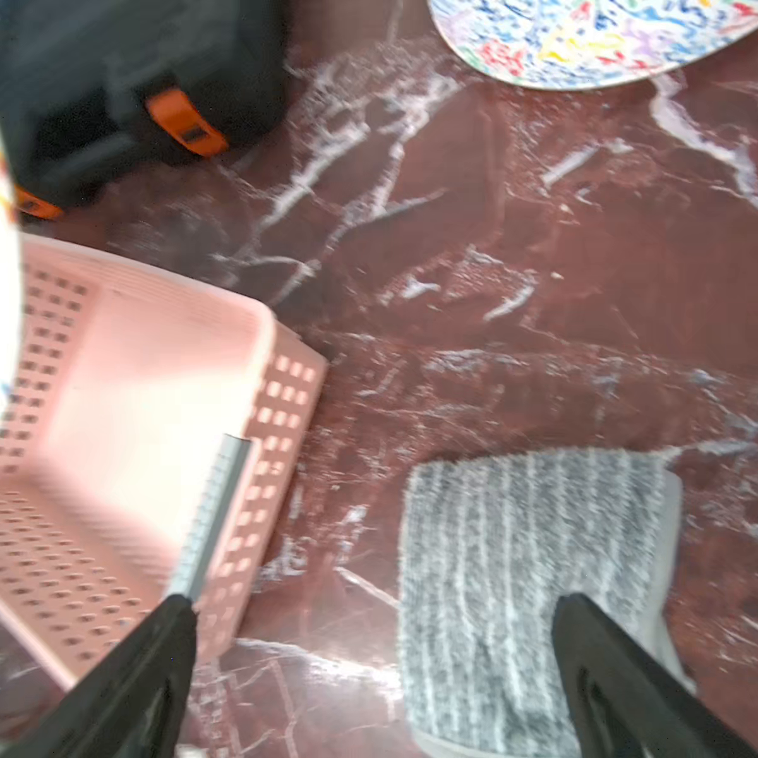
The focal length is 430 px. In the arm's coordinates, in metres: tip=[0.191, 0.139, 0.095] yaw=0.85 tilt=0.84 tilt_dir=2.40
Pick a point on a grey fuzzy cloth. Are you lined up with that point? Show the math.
Grey fuzzy cloth: at (519, 530)
Spot straight below the gripper: (369, 583)
Offset right in the picture ≈ 0.066 m
Offset up in the picture ≈ 0.022 m
Picture right, in the arm's axes = (cos(yaw), sin(yaw)) = (cos(0.85), sin(0.85)) = (0.660, 0.751)
Picture up, in the arm's axes = (-sin(yaw), cos(yaw)) = (-0.751, 0.660)
Move = offset right × picture right + offset up × picture up = 0.066 × (0.660, 0.751) + 0.022 × (-0.751, 0.660) = (0.027, 0.064) m
Goal = tip + move = (0.191, 0.139) + (0.027, 0.064) = (0.218, 0.203) m
Distance to move = √(0.027² + 0.064²) = 0.069 m
Lined up (within 0.02 m)? 0.069 ≥ 0.02, so no
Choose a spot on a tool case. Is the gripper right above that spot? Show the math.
Tool case: at (119, 83)
Spot straight below the gripper: (369, 583)
Offset right in the picture ≈ -0.162 m
Offset up in the picture ≈ 0.268 m
Picture right, in the arm's axes = (cos(yaw), sin(yaw)) = (cos(0.85), sin(0.85)) = (0.660, 0.751)
Picture up, in the arm's axes = (-sin(yaw), cos(yaw)) = (-0.751, 0.660)
Move = offset right × picture right + offset up × picture up = -0.162 × (0.660, 0.751) + 0.268 × (-0.751, 0.660) = (-0.308, 0.055) m
Goal = tip + move = (0.191, 0.139) + (-0.308, 0.055) = (-0.117, 0.194) m
Distance to move = √((-0.308)² + 0.055²) = 0.313 m
Lined up (within 0.02 m)? 0.313 ≥ 0.02, so no
